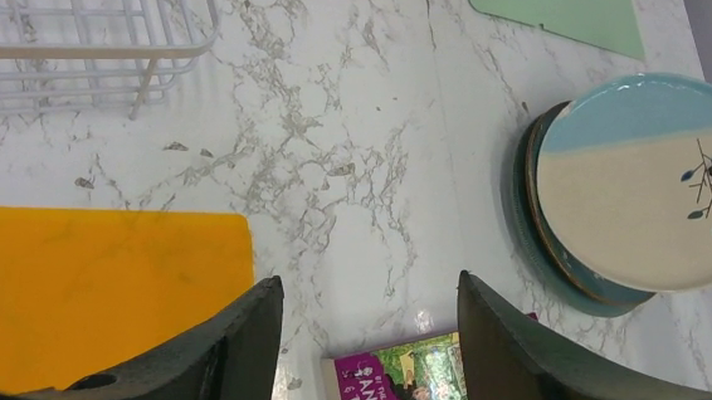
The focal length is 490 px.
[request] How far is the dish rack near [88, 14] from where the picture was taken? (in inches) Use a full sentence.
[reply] Looking through the camera, the dish rack is about 13.0 inches away.
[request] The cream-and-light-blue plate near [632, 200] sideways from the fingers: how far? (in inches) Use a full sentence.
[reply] The lateral offset of the cream-and-light-blue plate near [632, 200] from the gripper fingertips is 9.4 inches to the right.
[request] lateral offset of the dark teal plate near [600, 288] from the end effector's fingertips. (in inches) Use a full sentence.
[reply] Laterally, the dark teal plate near [600, 288] lies away from the gripper tips by 8.3 inches to the right.
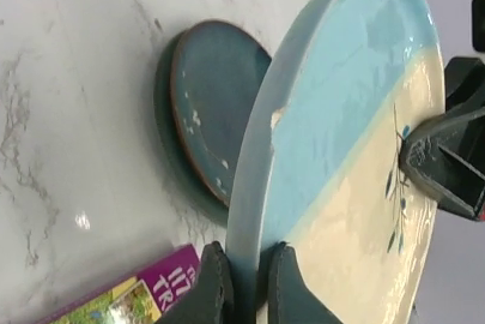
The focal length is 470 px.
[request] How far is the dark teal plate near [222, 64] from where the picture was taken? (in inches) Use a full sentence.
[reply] Looking through the camera, the dark teal plate near [222, 64] is about 20.0 inches away.
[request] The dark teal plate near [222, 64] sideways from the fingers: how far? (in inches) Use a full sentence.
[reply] The lateral offset of the dark teal plate near [222, 64] from the gripper fingertips is 1.5 inches to the left.
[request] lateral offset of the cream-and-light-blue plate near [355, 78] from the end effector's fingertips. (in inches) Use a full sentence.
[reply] Laterally, the cream-and-light-blue plate near [355, 78] lies away from the gripper tips by 1.6 inches to the right.
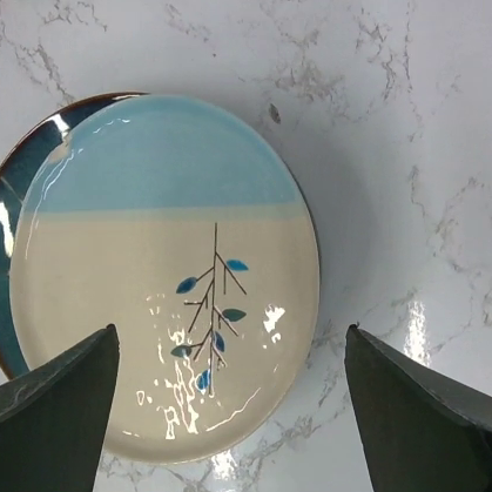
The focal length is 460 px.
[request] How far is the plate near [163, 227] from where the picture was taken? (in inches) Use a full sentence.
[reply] Looking through the camera, the plate near [163, 227] is about 10.2 inches away.
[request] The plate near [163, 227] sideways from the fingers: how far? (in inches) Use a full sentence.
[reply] The lateral offset of the plate near [163, 227] from the gripper fingertips is 1.5 inches to the left.
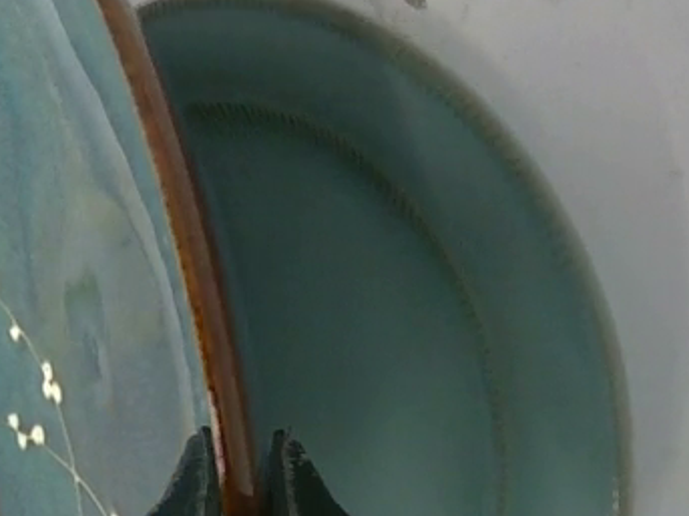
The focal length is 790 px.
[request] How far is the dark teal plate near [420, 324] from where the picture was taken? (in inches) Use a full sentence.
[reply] Looking through the camera, the dark teal plate near [420, 324] is about 7.1 inches away.
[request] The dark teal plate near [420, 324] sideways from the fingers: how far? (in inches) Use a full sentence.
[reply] The lateral offset of the dark teal plate near [420, 324] from the gripper fingertips is 1.5 inches to the right.
